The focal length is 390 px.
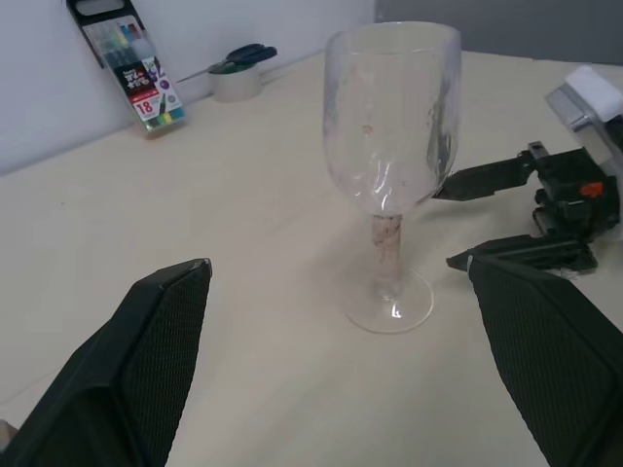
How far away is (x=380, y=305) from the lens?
285mm

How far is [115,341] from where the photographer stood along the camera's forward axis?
0.063 metres

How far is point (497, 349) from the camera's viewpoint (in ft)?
0.294

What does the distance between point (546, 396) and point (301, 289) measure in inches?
9.52

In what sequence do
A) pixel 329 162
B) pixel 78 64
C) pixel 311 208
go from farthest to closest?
pixel 78 64 → pixel 311 208 → pixel 329 162

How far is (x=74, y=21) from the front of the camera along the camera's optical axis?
54.9cm

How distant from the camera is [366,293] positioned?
295 millimetres

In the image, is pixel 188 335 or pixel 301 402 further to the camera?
pixel 301 402

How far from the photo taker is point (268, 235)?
0.366 meters

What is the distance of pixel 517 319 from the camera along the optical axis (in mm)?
81

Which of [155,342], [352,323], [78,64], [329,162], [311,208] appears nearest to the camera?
[155,342]

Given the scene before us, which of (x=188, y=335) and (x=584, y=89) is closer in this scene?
(x=188, y=335)

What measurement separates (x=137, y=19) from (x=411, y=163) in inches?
22.82

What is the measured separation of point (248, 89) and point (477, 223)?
19.21 inches

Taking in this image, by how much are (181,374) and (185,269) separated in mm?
24

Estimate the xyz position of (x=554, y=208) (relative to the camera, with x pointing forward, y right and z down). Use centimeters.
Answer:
(26.3, 16.6, -1.8)

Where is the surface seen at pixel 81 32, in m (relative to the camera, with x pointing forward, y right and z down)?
(0.559, -0.342, -0.299)

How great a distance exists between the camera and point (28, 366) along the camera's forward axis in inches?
11.10

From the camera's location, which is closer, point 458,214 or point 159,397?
point 159,397

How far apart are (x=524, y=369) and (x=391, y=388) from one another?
6.68 inches

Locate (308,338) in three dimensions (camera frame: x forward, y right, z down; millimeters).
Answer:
(272, -3, 73)

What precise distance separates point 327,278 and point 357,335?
0.059 m

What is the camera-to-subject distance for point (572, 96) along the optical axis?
20.8cm
